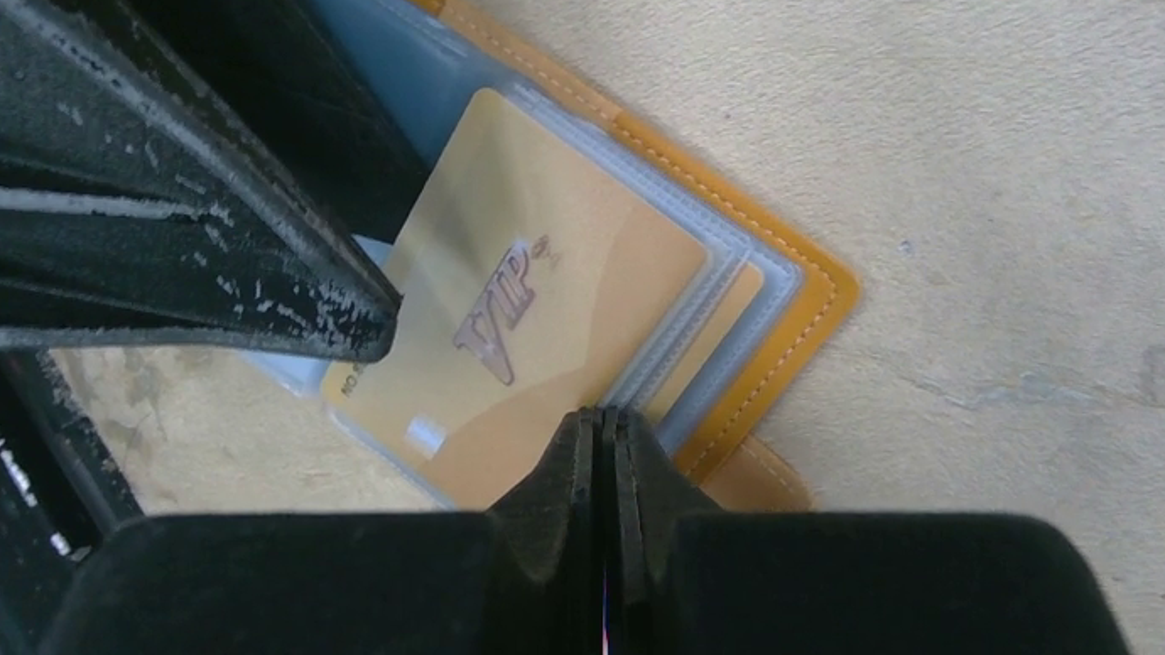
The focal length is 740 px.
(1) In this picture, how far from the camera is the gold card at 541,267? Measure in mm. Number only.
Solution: 150
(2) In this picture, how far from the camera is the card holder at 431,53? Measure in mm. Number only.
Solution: 150
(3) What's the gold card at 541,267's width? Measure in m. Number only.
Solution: 0.054
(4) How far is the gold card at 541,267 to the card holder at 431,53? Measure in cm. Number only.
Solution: 4.9
